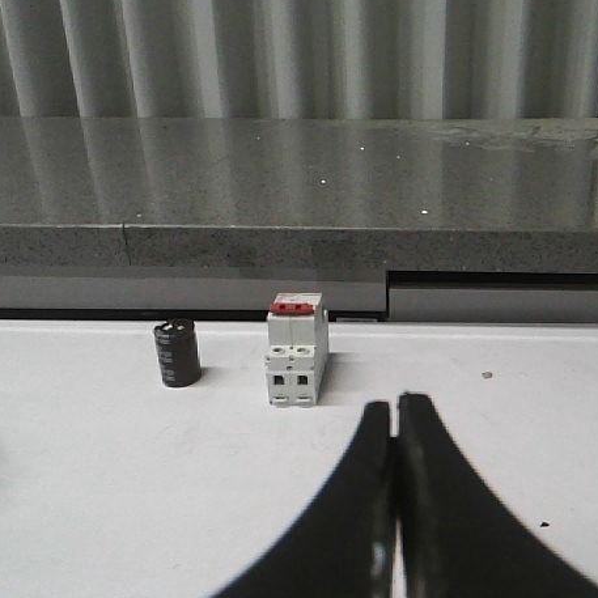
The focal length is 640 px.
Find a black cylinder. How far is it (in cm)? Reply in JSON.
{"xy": [177, 346], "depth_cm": 48.7}
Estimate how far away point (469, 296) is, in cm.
59.2
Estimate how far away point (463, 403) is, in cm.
47.8
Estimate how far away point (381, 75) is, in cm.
106.5
